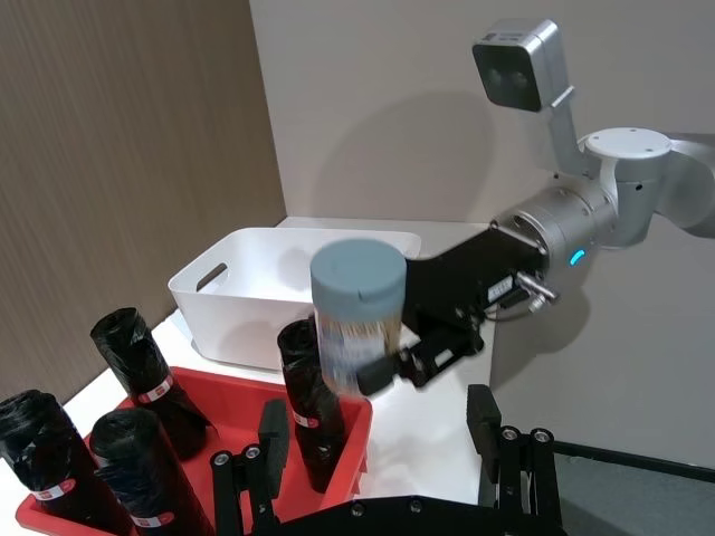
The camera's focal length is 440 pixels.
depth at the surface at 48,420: 30.8 cm
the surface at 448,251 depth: 29.8 cm
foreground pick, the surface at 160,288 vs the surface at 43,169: the surface at 43,169
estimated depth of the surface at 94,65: 54.6 cm
